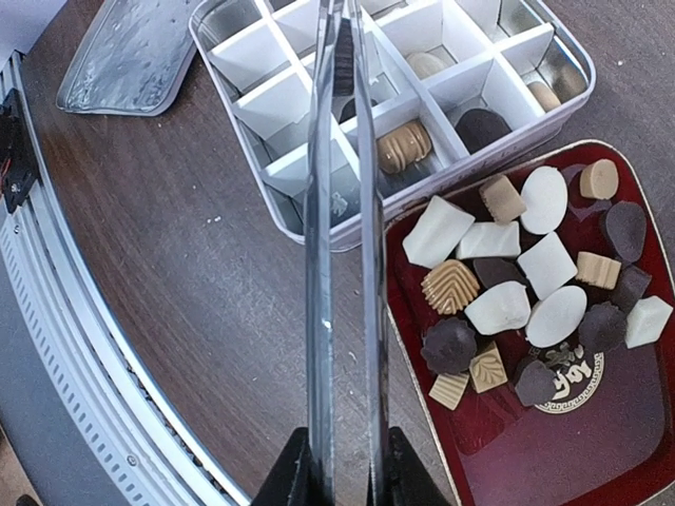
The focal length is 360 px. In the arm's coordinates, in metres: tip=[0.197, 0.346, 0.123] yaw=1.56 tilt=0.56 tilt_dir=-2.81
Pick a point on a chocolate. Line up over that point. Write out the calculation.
Chocolate: pixel (448, 350)
Going straight down, the gripper lands at: (348, 441)
Gap right in the picture ≈ 0.034 m
Gap up in the picture ≈ 0.011 m
Picture right, in the arm's axes = (cos(yaw), sin(yaw)) = (cos(1.56), sin(1.56)) = (0.011, 1.000)
Picture up, in the arm's axes = (-sin(yaw), cos(yaw)) = (-1.000, 0.011)
Move = gap right · picture right + gap up · picture up = 0.034 · (0.011, 1.000) + 0.011 · (-1.000, 0.011) = (-0.011, 0.034) m
Target = tip + move = (0.197, 0.346) + (-0.011, 0.034) = (0.186, 0.380) m
Length of the move = √((-0.011)² + 0.034²) = 0.036 m
Lined up before the move (within 0.02 m)? 0.036 ≥ 0.02, so no
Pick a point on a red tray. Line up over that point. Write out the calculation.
Red tray: pixel (605, 452)
Going straight down, the gripper lands at: (348, 441)
Gap right in the picture ≈ 0.148 m
Gap up in the picture ≈ -0.073 m
Picture right, in the arm's axes = (cos(yaw), sin(yaw)) = (cos(1.56), sin(1.56)) = (0.011, 1.000)
Picture up, in the arm's axes = (-sin(yaw), cos(yaw)) = (-1.000, 0.011)
Move = gap right · picture right + gap up · picture up = 0.148 · (0.011, 1.000) + (-0.073) · (-1.000, 0.011) = (0.075, 0.147) m
Target = tip + move = (0.197, 0.346) + (0.075, 0.147) = (0.272, 0.493) m
Length of the move = √(0.075² + 0.147²) = 0.165 m
Lined up before the move (within 0.02 m)? 0.165 ≥ 0.02, so no
